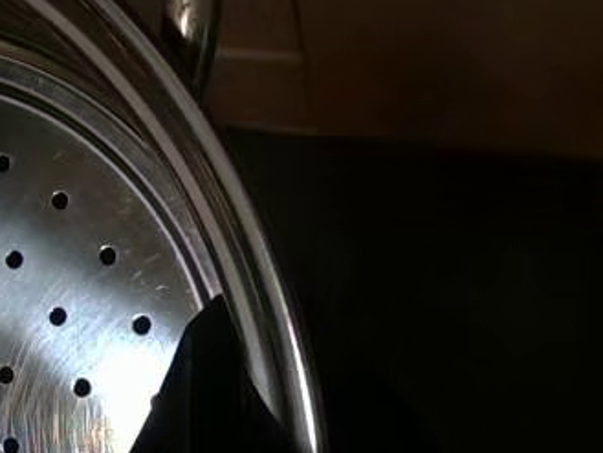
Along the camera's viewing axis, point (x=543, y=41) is 16.5 inches out.
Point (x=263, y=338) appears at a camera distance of 3.2 inches.
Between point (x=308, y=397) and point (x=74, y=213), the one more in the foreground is point (x=308, y=397).
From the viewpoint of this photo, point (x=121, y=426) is 5.8 inches away.
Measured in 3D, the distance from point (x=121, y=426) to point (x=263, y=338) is 3.2 inches.
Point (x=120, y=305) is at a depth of 5.9 inches.
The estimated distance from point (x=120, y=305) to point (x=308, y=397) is 3.2 inches.
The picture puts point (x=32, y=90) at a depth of 5.9 inches.
